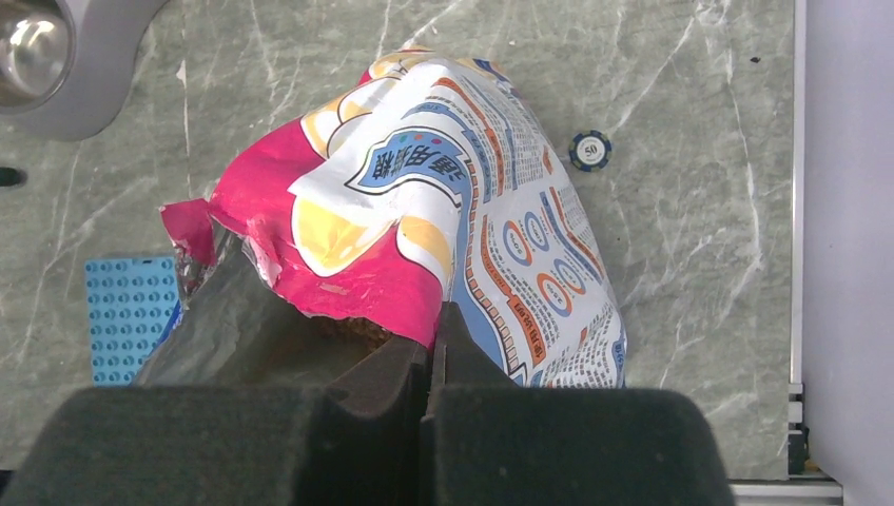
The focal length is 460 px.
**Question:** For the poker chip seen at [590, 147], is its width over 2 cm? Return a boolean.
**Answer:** True

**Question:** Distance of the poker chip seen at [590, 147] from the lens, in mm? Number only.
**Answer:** 443

